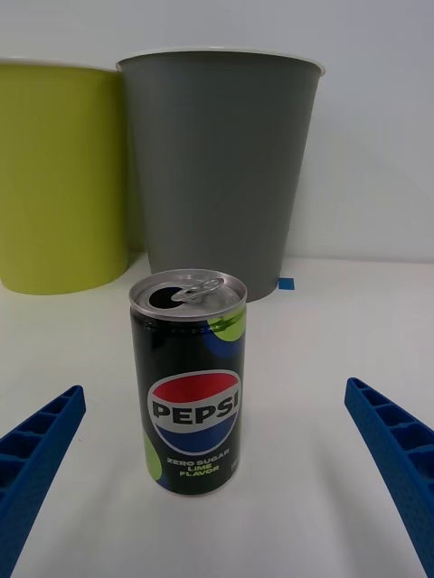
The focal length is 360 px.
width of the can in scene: 5 centimetres
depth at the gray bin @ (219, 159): 31 centimetres
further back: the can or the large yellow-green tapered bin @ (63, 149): the large yellow-green tapered bin
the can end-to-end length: 11 centimetres
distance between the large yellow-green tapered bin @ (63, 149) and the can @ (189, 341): 29 centimetres
